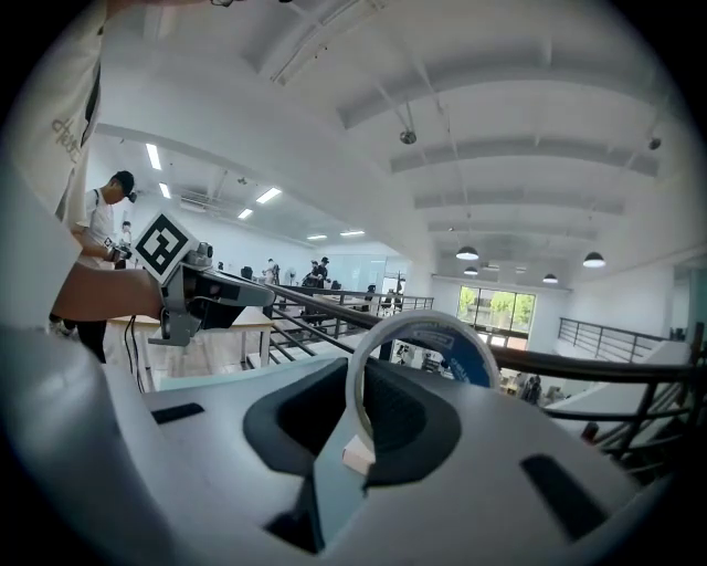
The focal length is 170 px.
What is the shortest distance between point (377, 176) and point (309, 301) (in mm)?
2906

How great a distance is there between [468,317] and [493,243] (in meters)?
2.75

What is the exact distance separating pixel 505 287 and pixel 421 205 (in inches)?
160.95

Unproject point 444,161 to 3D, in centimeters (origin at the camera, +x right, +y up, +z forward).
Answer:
(162.9, 217.3, 246.0)

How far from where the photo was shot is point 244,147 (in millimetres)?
1231

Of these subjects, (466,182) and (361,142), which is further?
(466,182)

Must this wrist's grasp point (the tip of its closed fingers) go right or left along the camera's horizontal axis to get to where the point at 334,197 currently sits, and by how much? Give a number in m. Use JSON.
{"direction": "left", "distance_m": 0.306}

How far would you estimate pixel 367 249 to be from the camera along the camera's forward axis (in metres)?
5.53

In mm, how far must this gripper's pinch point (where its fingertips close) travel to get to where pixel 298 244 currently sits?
6119

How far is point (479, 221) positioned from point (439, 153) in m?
2.68

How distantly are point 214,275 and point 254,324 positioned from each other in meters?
1.18

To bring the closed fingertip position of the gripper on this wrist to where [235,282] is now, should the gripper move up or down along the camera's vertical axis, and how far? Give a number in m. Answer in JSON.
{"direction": "up", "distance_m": 0.051}

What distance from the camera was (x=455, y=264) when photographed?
560.1 centimetres

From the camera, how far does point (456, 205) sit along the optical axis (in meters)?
3.55

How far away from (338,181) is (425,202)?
2.80 metres

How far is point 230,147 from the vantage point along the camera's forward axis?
1125mm

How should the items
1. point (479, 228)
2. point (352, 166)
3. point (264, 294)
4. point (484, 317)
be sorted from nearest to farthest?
point (264, 294) < point (352, 166) < point (479, 228) < point (484, 317)

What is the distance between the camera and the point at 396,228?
3.74 meters

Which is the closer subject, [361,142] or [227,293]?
[227,293]

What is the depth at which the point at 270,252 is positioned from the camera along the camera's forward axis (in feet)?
18.82

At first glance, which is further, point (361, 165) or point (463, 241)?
point (463, 241)

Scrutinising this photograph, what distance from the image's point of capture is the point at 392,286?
17.003 ft

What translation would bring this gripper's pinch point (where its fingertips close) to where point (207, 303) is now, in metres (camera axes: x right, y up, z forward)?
(-0.197, 0.022, 0.077)

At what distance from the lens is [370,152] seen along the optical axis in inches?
105.11

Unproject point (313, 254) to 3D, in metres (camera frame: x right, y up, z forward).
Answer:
(-1.551, 0.948, 5.963)

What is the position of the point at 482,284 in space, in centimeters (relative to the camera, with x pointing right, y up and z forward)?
(445.8, -14.1, 505.8)

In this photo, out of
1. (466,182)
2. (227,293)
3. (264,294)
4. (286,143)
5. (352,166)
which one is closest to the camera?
(227,293)
